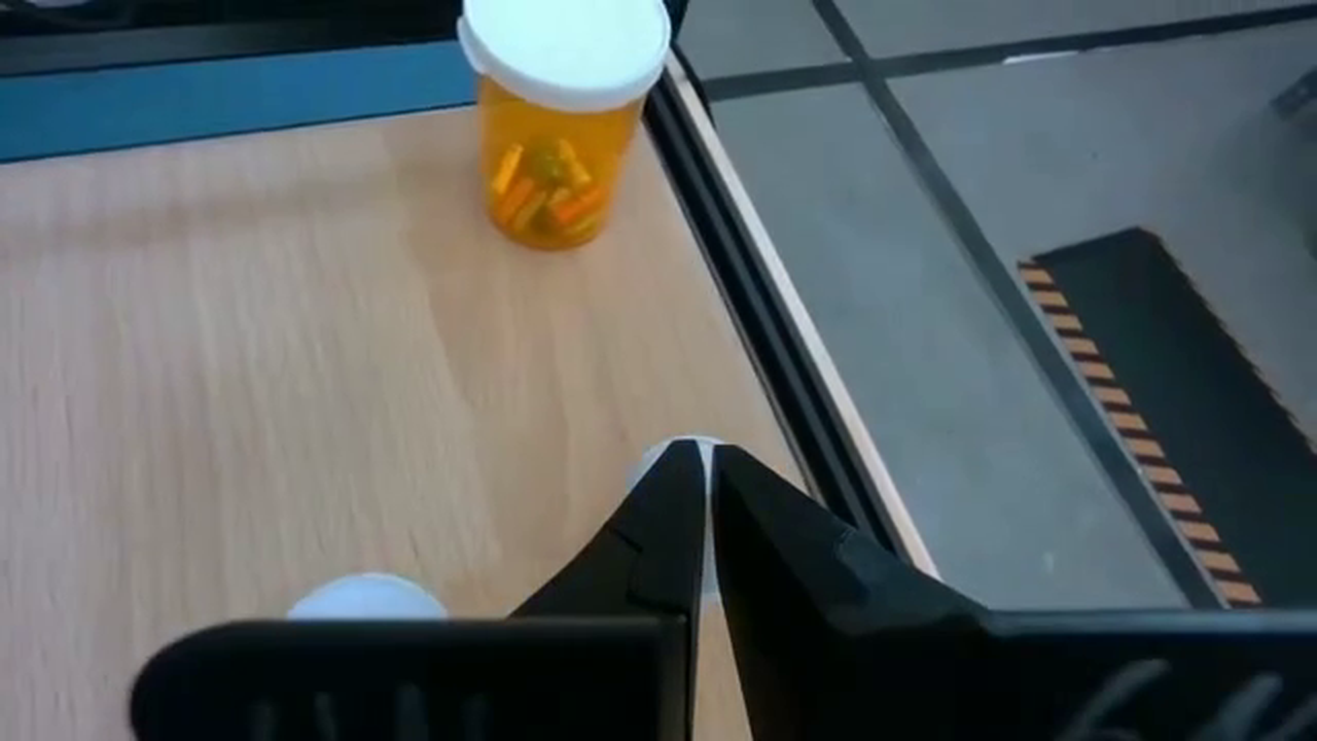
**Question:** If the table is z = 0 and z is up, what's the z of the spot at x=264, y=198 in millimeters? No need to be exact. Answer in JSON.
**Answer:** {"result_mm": 0}

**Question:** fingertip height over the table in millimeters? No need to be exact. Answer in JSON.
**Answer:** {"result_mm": 64}

